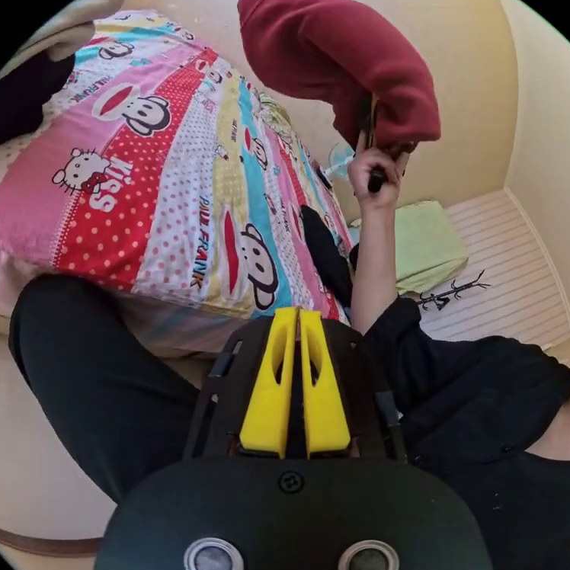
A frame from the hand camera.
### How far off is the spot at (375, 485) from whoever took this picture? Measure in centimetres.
3.6 cm or so.

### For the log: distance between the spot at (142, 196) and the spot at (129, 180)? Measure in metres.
approx 0.035 m

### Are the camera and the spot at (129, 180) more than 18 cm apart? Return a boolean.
True

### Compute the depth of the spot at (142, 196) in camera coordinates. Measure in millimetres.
The camera is 256 mm from the spot at (142, 196).

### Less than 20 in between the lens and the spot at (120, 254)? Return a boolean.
True

